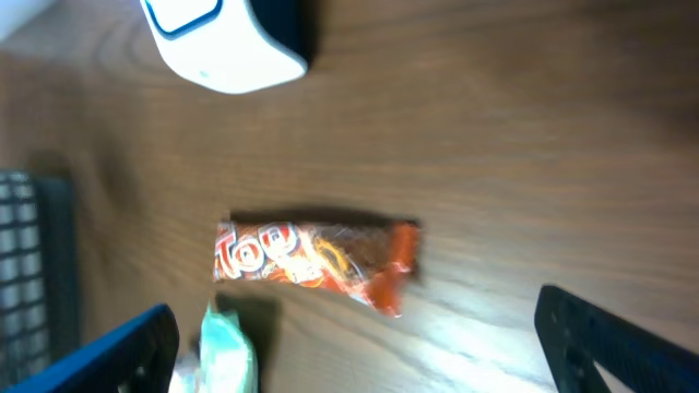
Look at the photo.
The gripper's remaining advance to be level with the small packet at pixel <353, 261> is 10 cm.
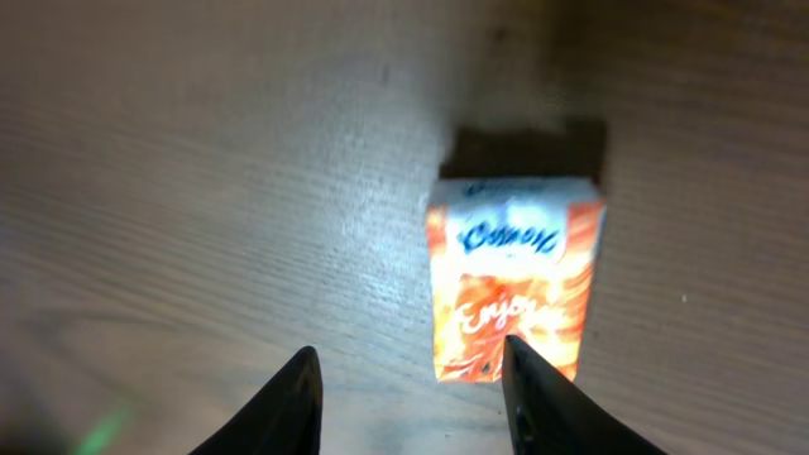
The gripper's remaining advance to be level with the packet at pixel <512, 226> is 4 cm.
